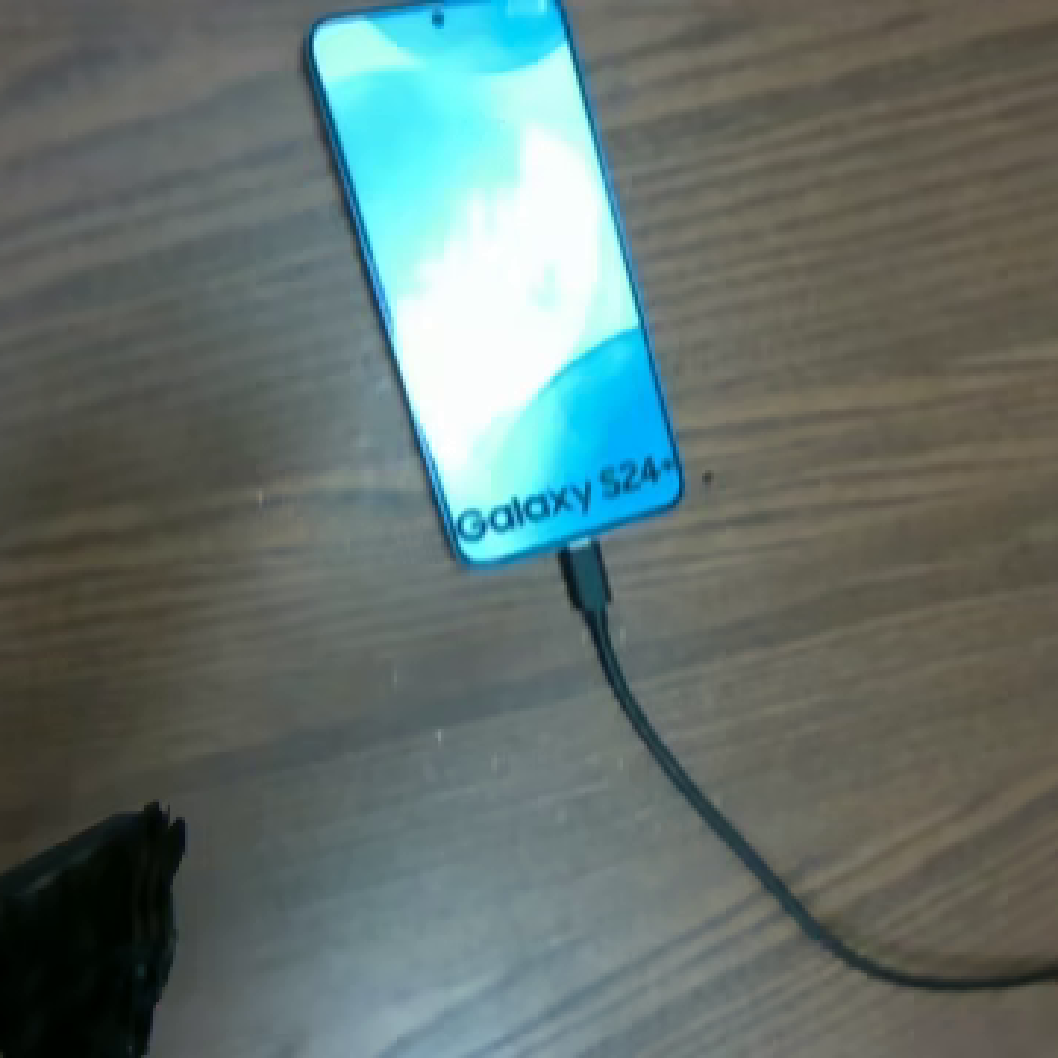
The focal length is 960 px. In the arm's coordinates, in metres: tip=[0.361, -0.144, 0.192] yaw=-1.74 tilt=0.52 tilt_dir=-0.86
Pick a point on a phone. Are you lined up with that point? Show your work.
Phone: at (445, 77)
Spot straight below the gripper: (399, 601)
Offset right in the image ≈ 0.011 m
Offset up in the image ≈ 0.149 m
Image right, in the arm's axes = (cos(yaw), sin(yaw)) = (cos(-1.74), sin(-1.74)) = (-0.168, -0.986)
Image up, in the arm's axes = (-sin(yaw), cos(yaw)) = (0.986, -0.168)
Move = offset right × image right + offset up × image up = 0.011 × (-0.168, -0.986) + 0.149 × (0.986, -0.168) = (0.145, -0.036) m
Target = tip + move = (0.361, -0.144) + (0.145, -0.036) = (0.506, -0.180) m
Distance to move = √(0.145² + (-0.036)²) = 0.149 m
Lined up (within 0.02 m)? 0.149 ≥ 0.02, so no
